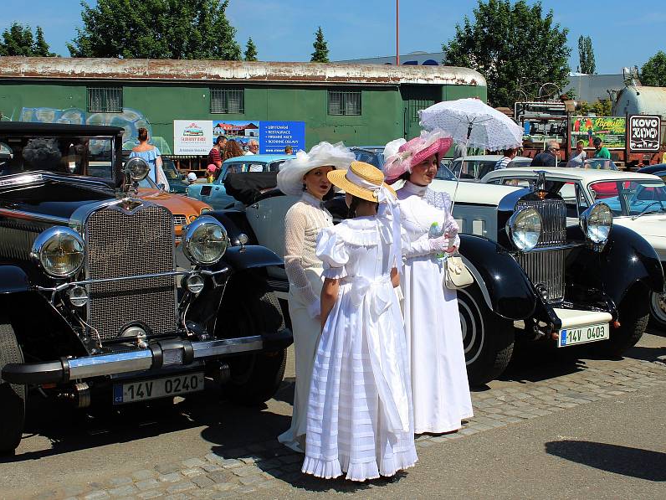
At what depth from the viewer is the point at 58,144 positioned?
635 cm

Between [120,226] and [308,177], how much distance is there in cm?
123

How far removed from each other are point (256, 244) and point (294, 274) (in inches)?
141

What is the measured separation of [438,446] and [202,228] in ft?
6.85

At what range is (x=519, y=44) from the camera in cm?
4509

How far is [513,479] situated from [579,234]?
3.33m

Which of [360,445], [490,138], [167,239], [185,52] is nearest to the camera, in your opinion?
[360,445]

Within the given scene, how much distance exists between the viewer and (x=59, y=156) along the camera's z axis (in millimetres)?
6340

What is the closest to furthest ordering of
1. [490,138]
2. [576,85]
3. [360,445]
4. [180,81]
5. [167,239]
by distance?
[360,445] < [167,239] < [490,138] < [180,81] < [576,85]

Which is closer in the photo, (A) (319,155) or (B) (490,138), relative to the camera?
(A) (319,155)

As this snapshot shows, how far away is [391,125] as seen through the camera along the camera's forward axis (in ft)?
86.4

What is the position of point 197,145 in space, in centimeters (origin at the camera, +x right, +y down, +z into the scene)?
(-410, -315, 2448)

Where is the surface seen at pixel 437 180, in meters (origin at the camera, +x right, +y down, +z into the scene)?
(1.19, -0.79, 9.26)

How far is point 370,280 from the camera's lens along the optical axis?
14.5 ft

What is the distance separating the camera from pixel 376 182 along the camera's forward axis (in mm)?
4395

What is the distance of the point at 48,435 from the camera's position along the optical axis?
527cm

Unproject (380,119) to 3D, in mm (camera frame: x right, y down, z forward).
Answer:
(1529, -4222, 26266)

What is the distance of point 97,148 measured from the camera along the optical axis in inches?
258

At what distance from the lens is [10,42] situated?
52.2 m

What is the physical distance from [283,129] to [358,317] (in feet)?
69.6

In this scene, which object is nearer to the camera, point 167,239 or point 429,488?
point 429,488

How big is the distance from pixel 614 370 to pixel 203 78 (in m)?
19.1

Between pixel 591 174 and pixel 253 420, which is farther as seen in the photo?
pixel 591 174
